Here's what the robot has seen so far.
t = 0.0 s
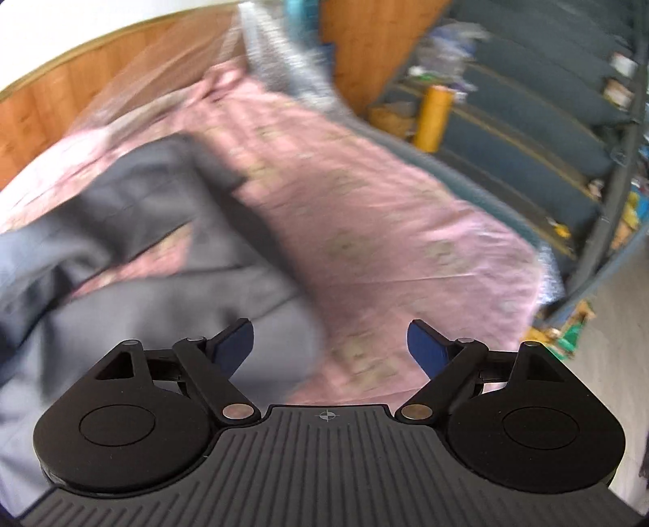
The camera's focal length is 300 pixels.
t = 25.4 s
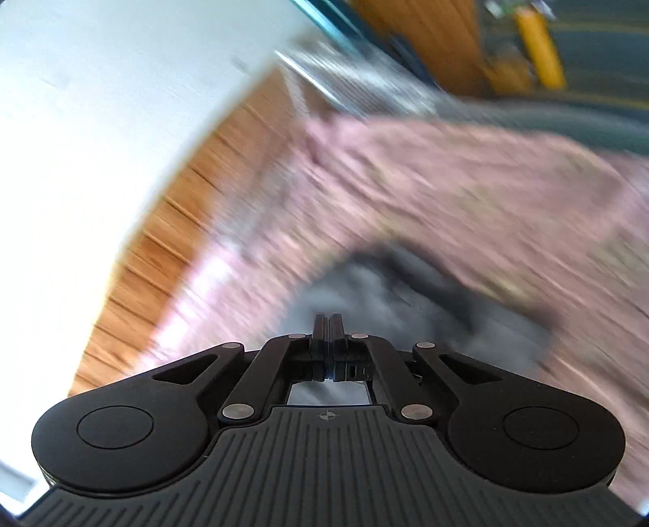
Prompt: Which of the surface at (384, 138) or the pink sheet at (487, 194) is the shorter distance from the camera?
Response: The pink sheet at (487, 194)

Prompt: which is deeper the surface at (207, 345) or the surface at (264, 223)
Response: The surface at (264, 223)

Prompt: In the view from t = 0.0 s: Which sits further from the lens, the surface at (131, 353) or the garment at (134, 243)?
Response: The garment at (134, 243)

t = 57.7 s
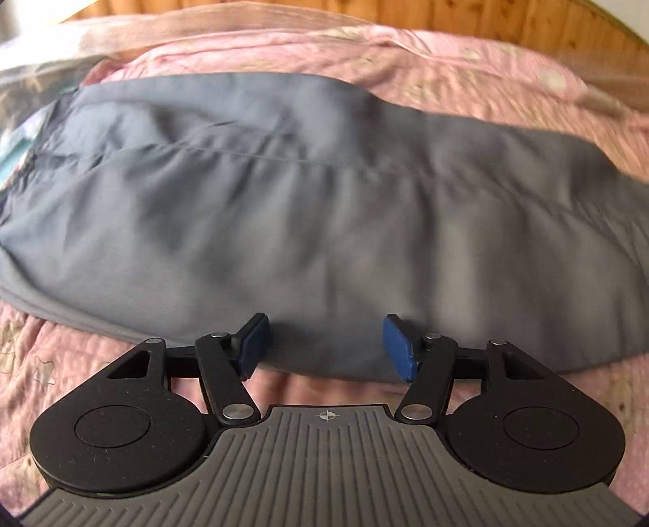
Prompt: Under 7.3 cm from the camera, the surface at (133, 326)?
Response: No

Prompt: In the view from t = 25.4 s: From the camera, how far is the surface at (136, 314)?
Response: Approximately 60.8 cm

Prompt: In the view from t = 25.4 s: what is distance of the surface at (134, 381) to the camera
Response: Approximately 6.3 cm

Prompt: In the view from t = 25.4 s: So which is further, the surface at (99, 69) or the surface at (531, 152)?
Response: The surface at (99, 69)

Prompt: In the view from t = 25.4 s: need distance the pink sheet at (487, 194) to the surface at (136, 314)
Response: Approximately 73.2 cm

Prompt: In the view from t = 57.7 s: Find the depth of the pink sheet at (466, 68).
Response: Approximately 39.3 cm

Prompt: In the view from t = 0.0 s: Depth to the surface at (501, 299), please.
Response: Approximately 33.1 cm

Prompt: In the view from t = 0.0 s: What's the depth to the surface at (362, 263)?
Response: Approximately 35.6 cm

